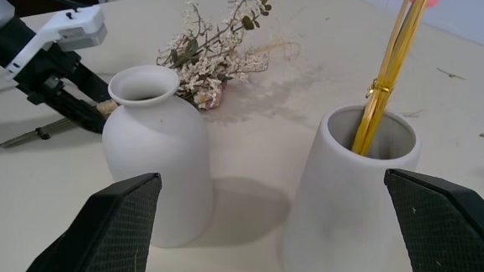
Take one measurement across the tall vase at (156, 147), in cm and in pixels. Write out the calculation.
True size ≈ 14.3 cm
Opposite edges: (147, 65), (167, 246)
Size in pixels = √((167 - 147)² + (246 - 65)²) = 182 px
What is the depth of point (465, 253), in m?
0.067
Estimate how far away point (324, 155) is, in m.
0.191
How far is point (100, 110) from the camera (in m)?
0.377
